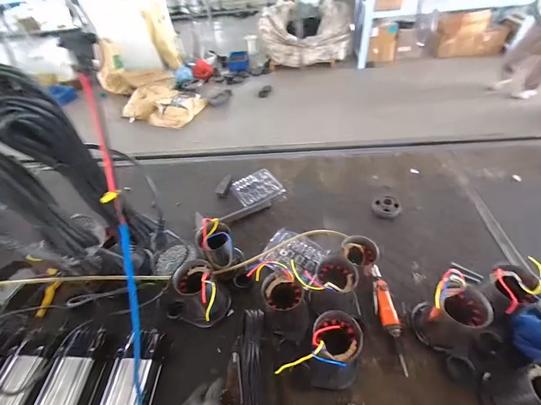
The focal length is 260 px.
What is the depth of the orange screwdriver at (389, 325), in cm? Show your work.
Edges: (371, 267), (408, 377)
True size across the line of sight ~ 29.6 cm
Size in the image = sqrt((408 - 371)**2 + (377 - 267)**2) = 116 px
Depth = focal length * true size / size in the image = 260 * 29.6 / 116 = 66.3 cm
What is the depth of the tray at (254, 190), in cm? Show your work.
Edges: (237, 200), (278, 180)
True size across the line of sight ~ 17.8 cm
Size in the image = sqrt((278 - 237)**2 + (200 - 180)**2) = 46 px
Depth = focal length * true size / size in the image = 260 * 17.8 / 46 = 100.6 cm
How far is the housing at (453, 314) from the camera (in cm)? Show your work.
Edges: (418, 339), (488, 300)
True size across the line of sight ~ 17.9 cm
Size in the image = sqrt((488 - 418)**2 + (339 - 300)**2) = 80 px
Depth = focal length * true size / size in the image = 260 * 17.9 / 80 = 58.2 cm
